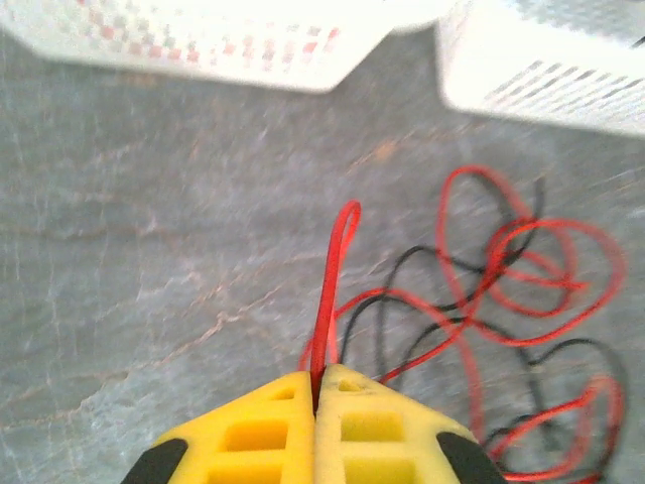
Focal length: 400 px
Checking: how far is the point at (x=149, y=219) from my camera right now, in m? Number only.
0.229
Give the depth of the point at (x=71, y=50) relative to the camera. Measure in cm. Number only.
22.6
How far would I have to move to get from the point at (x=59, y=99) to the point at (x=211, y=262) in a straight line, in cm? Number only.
13.8
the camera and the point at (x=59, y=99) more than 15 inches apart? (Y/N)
N.
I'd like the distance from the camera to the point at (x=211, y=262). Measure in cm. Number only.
22.9
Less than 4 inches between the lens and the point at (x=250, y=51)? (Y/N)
N.
